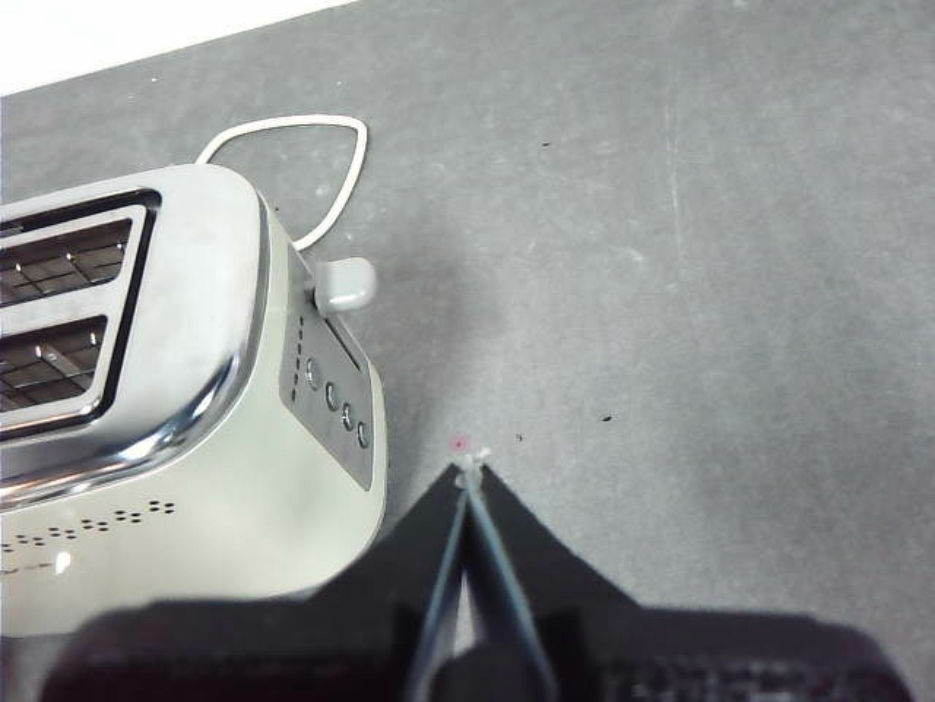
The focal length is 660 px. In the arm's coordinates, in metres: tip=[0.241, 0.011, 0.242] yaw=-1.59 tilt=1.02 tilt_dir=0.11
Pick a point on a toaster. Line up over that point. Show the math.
Toaster: pixel (193, 423)
Where the gripper would land: (574, 683)
Offset right in the image ≈ -0.108 m
Offset up in the image ≈ 0.053 m
Image right, in the arm's axes = (cos(yaw), sin(yaw)) = (cos(-1.59), sin(-1.59)) = (-0.019, -1.000)
Image up, in the arm's axes = (-sin(yaw), cos(yaw)) = (1.000, -0.019)
Move = offset right · image right + offset up · image up = -0.108 · (-0.019, -1.000) + 0.053 · (1.000, -0.019) = (0.055, 0.107) m
Target = tip + move = (0.241, 0.011) + (0.055, 0.107) = (0.296, 0.118) m
Length of the move = √(0.055² + 0.107²) = 0.120 m
Lined up before the move (within 0.02 m)? 0.120 ≥ 0.02, so no
